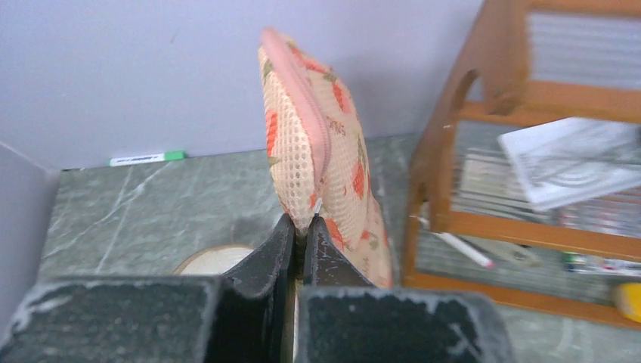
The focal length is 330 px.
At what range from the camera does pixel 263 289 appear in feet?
0.215

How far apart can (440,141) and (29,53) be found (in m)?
0.421

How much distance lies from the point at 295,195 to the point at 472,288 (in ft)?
1.202

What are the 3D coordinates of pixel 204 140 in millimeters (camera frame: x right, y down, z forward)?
(-174, -65, 494)

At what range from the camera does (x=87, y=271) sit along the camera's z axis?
458 millimetres

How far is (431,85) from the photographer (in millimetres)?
415

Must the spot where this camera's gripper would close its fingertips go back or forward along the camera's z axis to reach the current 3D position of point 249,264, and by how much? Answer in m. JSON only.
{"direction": "back", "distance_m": 0.062}

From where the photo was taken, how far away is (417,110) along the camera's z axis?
46.2 cm

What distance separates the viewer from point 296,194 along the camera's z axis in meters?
0.120

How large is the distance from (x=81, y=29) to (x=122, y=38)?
3.4 centimetres

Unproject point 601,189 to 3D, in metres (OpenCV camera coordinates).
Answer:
(0.263, 0.006, 0.301)

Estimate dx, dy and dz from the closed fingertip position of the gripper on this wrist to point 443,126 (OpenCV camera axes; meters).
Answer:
(0.128, -0.073, 0.171)

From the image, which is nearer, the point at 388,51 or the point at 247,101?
the point at 388,51

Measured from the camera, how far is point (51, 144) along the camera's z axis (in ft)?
1.550

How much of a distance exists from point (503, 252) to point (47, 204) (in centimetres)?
68.3

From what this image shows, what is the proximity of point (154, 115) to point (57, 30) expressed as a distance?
0.141 metres

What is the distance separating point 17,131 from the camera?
1.433 ft

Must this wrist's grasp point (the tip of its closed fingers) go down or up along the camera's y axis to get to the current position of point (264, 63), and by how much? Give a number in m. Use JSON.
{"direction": "up", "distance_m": 0.065}

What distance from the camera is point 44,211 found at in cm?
51.4

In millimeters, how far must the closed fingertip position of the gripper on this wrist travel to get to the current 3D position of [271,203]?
342

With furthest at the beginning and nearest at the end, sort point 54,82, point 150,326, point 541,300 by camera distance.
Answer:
point 541,300 → point 54,82 → point 150,326

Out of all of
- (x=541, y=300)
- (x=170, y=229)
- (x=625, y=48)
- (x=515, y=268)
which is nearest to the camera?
(x=625, y=48)

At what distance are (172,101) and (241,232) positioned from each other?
0.198 metres

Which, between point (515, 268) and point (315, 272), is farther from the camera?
point (515, 268)

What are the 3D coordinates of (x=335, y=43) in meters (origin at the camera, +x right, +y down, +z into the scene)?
(0.017, -0.147, 0.341)

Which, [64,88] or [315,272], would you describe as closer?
[315,272]

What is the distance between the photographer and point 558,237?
0.287 metres
